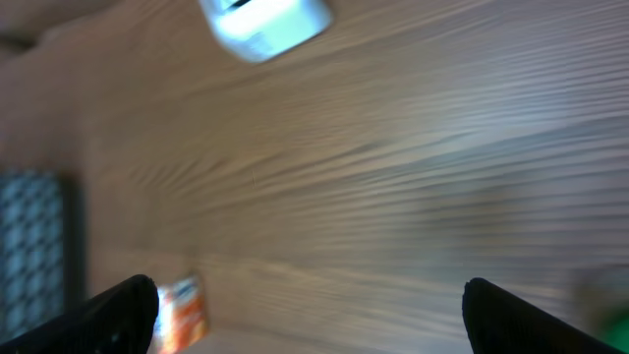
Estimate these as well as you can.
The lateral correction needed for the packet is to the left.
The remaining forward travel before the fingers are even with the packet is 18 cm.
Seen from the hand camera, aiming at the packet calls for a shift down.
